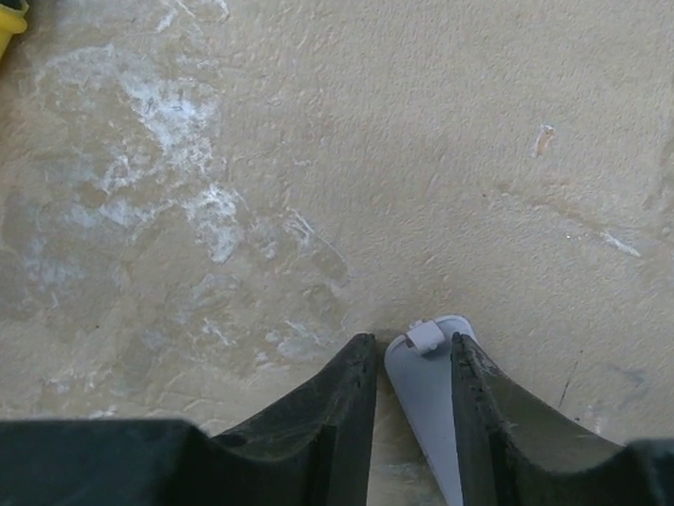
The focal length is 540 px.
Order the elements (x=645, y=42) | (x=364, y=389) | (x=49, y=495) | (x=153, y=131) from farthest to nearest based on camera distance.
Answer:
(x=153, y=131) → (x=645, y=42) → (x=364, y=389) → (x=49, y=495)

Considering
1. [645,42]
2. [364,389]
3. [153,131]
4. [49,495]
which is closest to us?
[49,495]

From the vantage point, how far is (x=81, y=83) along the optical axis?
0.528ft

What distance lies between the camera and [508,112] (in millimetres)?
142

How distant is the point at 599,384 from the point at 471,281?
0.158ft

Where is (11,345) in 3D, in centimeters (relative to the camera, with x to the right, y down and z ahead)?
(-9.5, 2.7, 17.2)

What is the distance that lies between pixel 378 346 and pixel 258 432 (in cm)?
7.8

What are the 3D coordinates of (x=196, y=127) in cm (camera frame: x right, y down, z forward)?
(-3.9, -3.5, 15.7)

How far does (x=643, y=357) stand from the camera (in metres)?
0.142

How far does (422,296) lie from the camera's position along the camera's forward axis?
151 mm

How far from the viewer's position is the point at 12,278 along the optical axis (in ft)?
0.558

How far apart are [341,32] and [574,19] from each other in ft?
0.209

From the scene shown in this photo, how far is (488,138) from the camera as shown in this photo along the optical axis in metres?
0.143

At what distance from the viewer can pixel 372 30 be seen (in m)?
0.146

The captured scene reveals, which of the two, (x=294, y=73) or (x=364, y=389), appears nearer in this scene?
(x=364, y=389)

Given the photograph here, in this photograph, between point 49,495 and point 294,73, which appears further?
point 294,73

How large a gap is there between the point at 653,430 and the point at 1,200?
0.657 feet

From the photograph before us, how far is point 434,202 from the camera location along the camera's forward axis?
0.148 meters

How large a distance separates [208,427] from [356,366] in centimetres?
7.2

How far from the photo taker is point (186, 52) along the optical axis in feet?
0.509

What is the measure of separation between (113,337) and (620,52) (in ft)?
0.542

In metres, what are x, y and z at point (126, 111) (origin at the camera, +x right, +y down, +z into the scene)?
(-0.058, -0.040, 0.160)

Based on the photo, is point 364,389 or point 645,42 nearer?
point 364,389
